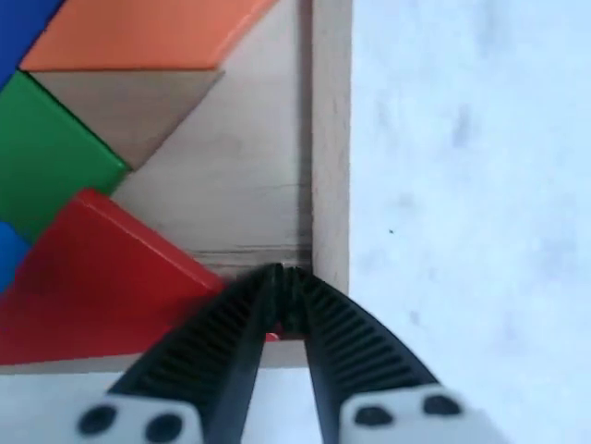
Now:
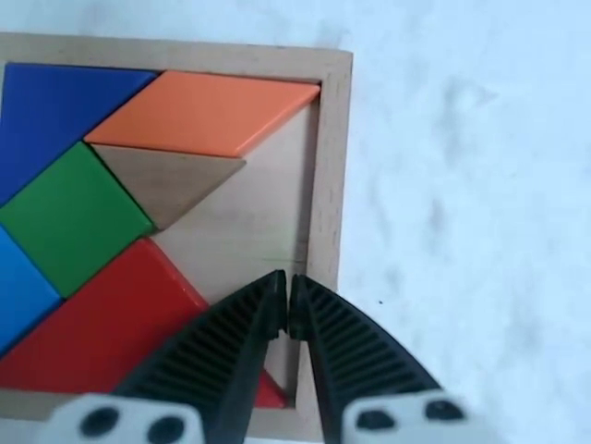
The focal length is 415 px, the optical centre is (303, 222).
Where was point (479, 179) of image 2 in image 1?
[521, 73]
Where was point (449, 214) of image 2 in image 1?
[479, 120]
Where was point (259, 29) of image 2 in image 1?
out of view
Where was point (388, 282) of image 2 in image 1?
[402, 206]
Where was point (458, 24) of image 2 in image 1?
out of view
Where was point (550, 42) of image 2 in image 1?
out of view
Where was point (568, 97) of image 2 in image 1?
out of view
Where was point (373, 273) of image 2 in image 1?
[385, 196]
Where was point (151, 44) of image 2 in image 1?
out of view
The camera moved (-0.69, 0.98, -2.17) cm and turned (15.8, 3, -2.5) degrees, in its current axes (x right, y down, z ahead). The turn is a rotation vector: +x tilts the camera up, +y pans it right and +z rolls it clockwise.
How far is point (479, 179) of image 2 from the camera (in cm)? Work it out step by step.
In image 1: (521, 73)
Lens distortion: small
Without the rotation = (521, 73) rotated by (-15.8, -3, 2.5) degrees = (487, 204)
Shift in y = 204 − 179 = 25 px
Pixels from centre = 204 − 222 = -18 px
Depth = (focal length × move down − pixels from centre × move ahead) ÷ shift = (415 × 0.98 − (-18) × (-2.17)) ÷ 25 = (406.7 − 39.06) ÷ 25 = 367.64 ÷ 25 = 14.7 cm
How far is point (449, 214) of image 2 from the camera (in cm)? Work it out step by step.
In image 1: (479, 120)
Lens distortion: small
Without the rotation = (479, 120) rotated by (-15.8, -3, 2.5) degrees = (451, 244)
Shift in y = 244 − 214 = 30 px
Pixels from centre = 244 − 222 = 22 px
Depth = (focal length × move down − pixels from centre × move ahead) ÷ shift = (415 × 0.98 − 22 × (-2.17)) ÷ 30 = (406.7 − (-47.74)) ÷ 30 = 454.44 ÷ 30 = 15.1 cm
